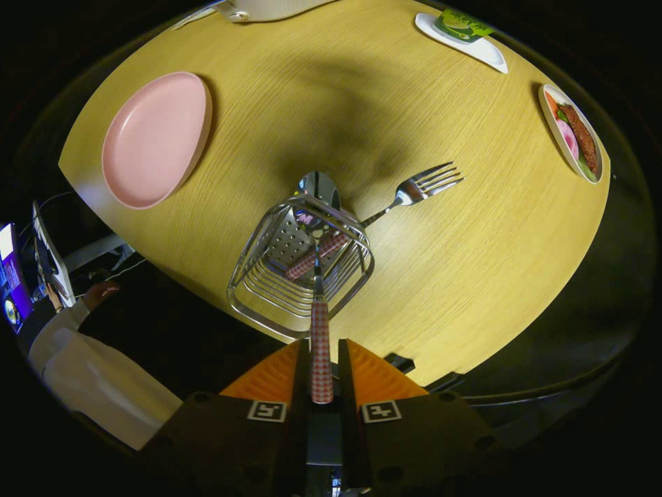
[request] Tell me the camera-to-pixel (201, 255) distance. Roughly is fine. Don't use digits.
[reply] twenty-six centimetres
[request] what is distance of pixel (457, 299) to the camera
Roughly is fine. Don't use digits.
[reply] twenty-six centimetres
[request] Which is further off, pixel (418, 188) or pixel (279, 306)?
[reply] pixel (279, 306)
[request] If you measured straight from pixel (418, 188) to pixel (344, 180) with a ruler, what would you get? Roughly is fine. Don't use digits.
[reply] nine centimetres
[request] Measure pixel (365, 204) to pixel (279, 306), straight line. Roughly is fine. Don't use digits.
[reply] seventeen centimetres
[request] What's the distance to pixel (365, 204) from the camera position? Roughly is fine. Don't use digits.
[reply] twenty-two centimetres
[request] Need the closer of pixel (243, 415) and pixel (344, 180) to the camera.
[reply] pixel (243, 415)
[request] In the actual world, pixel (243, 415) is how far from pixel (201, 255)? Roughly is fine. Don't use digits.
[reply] twenty-five centimetres
